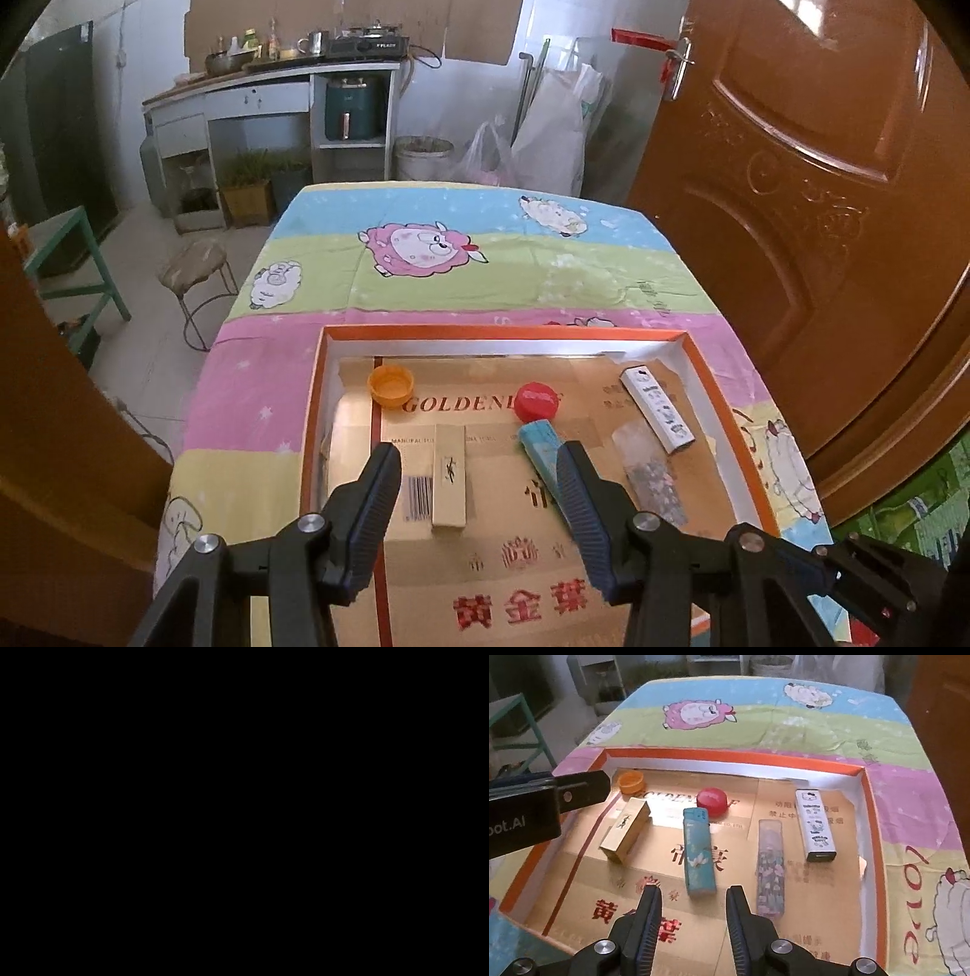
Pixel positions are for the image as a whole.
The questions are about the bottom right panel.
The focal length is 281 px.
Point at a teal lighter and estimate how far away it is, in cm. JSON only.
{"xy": [699, 855], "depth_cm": 22.4}
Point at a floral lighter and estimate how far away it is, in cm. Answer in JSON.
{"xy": [769, 868], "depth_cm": 19.9}
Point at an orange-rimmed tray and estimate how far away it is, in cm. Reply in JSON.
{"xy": [873, 800], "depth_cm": 21.3}
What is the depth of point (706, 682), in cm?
51.6
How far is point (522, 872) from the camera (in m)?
0.222
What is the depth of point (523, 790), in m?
0.081
